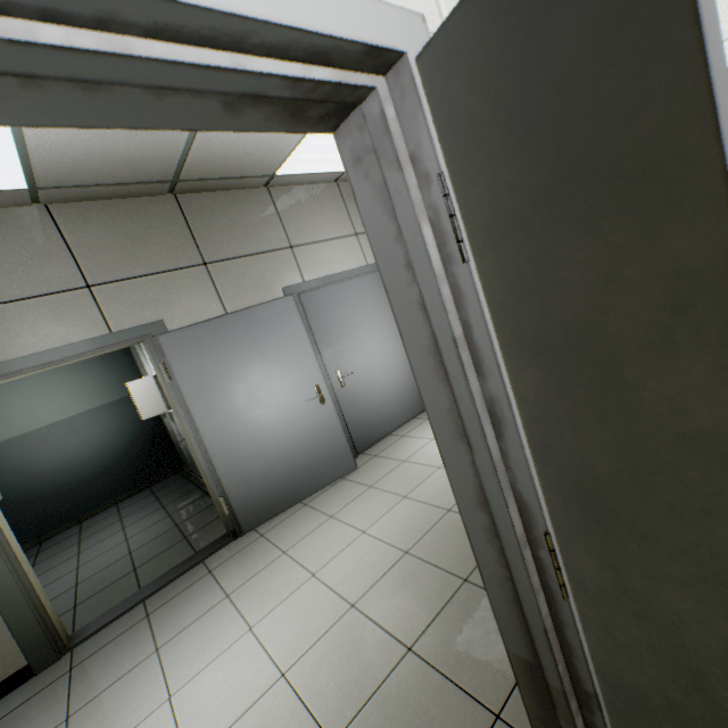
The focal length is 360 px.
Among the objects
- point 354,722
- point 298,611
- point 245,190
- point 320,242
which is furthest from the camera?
point 320,242

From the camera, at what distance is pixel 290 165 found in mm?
3732

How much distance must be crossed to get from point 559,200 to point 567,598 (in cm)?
83

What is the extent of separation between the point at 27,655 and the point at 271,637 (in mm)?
1919

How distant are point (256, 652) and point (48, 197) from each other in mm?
3560

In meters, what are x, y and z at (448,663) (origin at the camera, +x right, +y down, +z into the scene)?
(0.40, 1.41, 1.71)

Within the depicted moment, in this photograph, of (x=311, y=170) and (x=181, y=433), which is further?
(x=181, y=433)

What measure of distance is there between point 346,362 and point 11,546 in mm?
3258

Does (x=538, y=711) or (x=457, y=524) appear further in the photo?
(x=457, y=524)

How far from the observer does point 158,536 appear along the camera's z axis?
4.22 meters

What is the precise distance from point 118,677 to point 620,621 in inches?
119

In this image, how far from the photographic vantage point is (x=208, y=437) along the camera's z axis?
3.37m

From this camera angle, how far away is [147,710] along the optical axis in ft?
6.64

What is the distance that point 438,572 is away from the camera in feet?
7.43

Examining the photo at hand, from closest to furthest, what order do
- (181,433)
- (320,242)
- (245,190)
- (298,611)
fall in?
(298,611) → (245,190) → (320,242) → (181,433)

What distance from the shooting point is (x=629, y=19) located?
1.34 feet

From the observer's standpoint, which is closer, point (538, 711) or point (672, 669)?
point (672, 669)

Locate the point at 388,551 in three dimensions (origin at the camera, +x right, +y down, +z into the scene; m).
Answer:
(0.18, 1.34, 2.62)

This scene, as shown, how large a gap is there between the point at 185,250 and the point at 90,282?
2.77 feet

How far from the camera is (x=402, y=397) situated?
4988 millimetres

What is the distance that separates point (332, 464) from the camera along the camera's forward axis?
3938 mm

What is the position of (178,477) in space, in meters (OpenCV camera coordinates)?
(-3.23, 1.97, 6.32)

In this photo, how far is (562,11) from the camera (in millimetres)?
458
